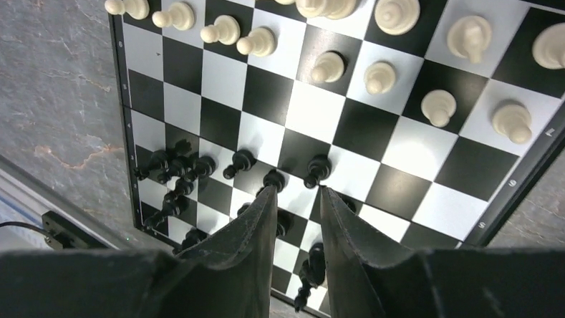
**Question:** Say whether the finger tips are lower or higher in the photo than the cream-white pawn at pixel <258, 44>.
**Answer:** lower

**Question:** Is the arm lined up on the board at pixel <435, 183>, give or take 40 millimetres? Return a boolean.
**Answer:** false

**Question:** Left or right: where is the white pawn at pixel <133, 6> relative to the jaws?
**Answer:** left

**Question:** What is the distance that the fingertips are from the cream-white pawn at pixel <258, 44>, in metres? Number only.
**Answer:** 0.084

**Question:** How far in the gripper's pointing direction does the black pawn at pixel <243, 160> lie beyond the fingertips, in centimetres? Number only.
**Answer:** 5.4

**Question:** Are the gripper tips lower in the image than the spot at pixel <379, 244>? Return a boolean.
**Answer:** false

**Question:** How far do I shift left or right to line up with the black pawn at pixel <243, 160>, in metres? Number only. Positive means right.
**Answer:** -0.038

